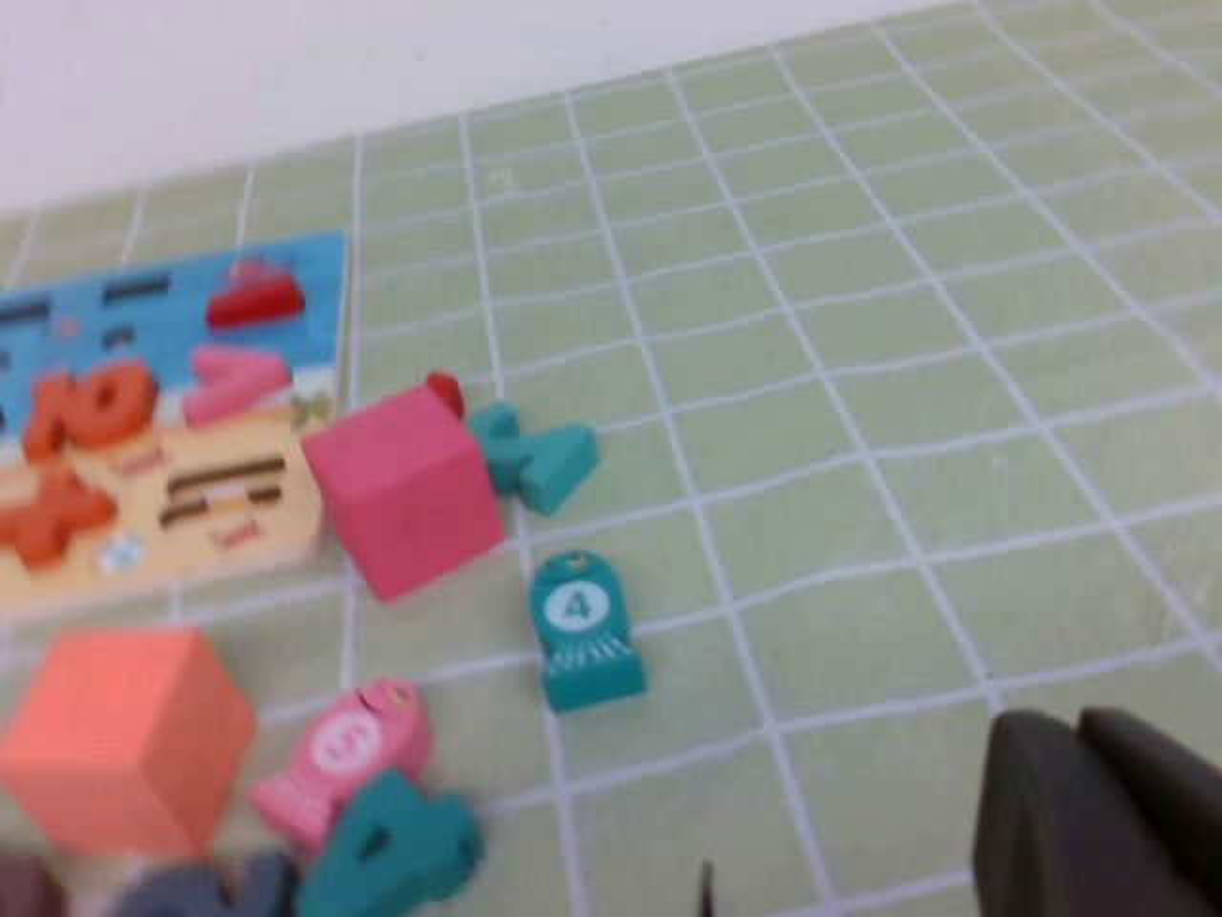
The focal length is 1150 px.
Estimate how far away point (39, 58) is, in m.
0.504
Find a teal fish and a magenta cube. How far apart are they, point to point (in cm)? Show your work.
Teal fish: pixel (583, 633), depth: about 27.1 cm
Magenta cube: pixel (405, 491), depth: about 28.9 cm
Difference across the image: about 5.6 cm
Depth difference = 28.9 - 27.1 = 1.8 cm
Total distance = sqrt(difference across the image^2 + depth difference^2) = sqrt(5.6^2 + 1.8^2) = 5.9 cm
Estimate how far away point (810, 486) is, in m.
0.319
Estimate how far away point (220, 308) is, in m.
0.413
